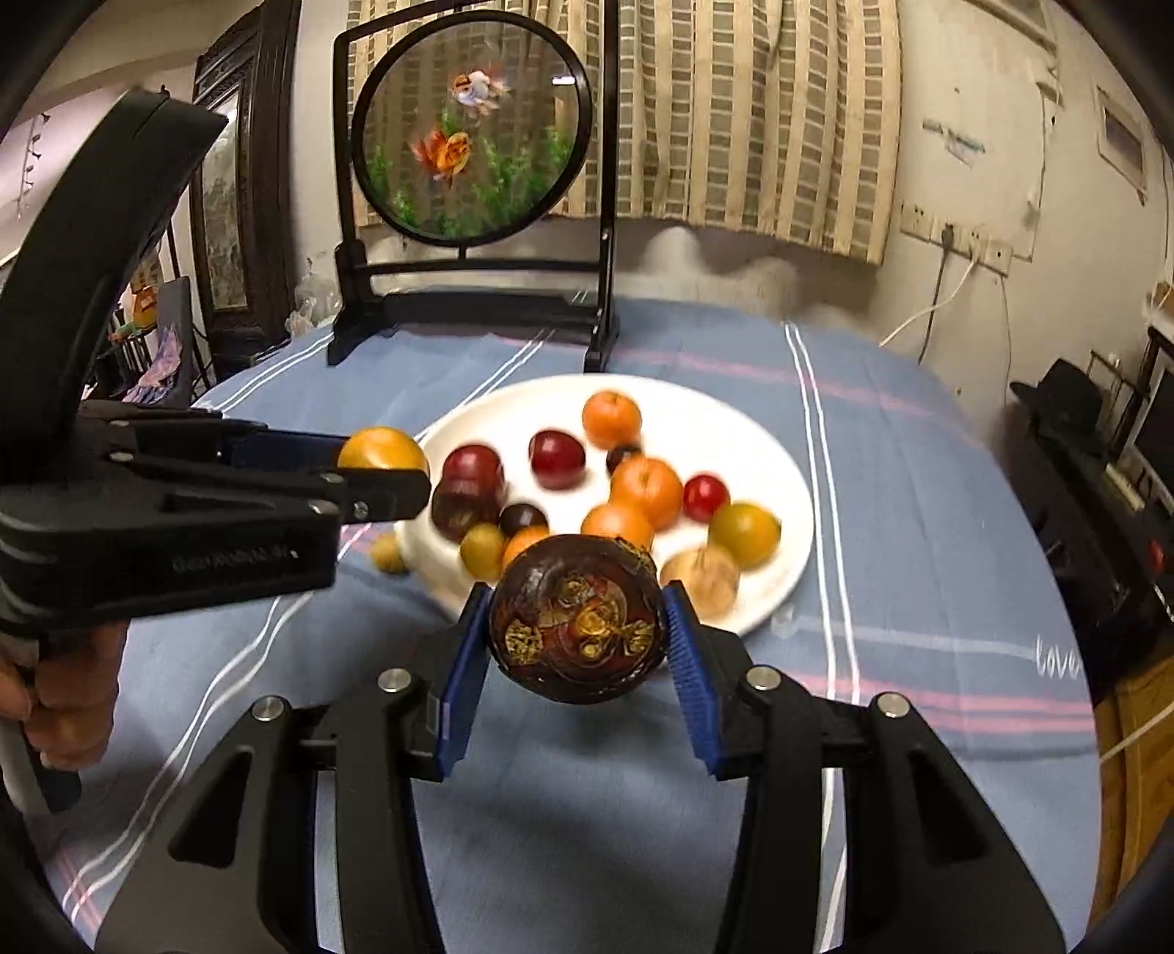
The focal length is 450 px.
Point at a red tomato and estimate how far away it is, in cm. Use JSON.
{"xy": [706, 492], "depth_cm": 26.1}
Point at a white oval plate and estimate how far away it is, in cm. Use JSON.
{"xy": [690, 428], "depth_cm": 33.9}
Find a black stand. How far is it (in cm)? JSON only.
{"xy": [368, 312], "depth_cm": 53.5}
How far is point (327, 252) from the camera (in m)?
1.251
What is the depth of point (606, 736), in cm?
17.4
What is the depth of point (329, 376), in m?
0.459
